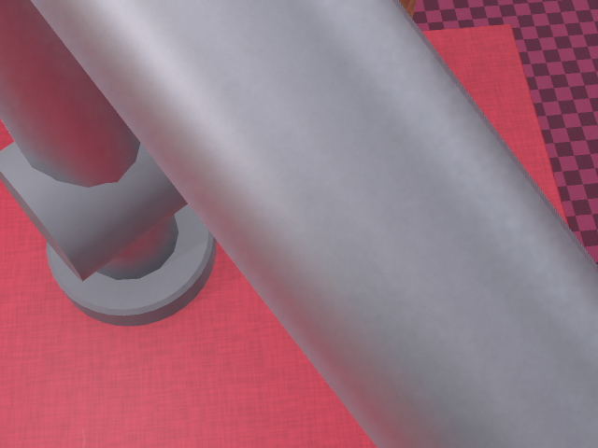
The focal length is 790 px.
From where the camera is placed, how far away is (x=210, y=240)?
2.239 feet

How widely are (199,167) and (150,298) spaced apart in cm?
47.0

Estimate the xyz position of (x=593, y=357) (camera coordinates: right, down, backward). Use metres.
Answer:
(0.074, 0.033, -0.198)

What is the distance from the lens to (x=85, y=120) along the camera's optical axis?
19.04 inches

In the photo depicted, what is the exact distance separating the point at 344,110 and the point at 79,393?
531 mm

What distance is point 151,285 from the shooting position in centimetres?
66.1

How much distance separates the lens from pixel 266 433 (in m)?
0.643

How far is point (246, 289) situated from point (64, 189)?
0.719 ft

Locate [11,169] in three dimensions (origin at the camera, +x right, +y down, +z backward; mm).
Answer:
(-191, -36, -526)

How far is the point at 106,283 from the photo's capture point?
662 mm

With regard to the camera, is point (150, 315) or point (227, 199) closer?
point (227, 199)

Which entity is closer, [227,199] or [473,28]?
[227,199]

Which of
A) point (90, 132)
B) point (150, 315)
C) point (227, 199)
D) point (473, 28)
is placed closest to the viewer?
point (227, 199)

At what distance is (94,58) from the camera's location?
0.684 feet

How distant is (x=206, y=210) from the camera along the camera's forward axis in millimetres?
213

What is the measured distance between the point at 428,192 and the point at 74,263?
39.7 cm

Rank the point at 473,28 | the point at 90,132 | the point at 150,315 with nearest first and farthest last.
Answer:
the point at 90,132, the point at 150,315, the point at 473,28

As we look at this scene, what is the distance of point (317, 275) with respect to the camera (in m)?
0.199

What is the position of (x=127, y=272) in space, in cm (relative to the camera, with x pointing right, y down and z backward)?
(-14.0, 3.9, -65.0)

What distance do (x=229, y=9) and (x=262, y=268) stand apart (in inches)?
2.61

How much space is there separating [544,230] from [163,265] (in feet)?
1.632

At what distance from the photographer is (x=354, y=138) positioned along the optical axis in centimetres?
19.0

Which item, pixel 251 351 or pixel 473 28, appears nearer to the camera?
pixel 251 351
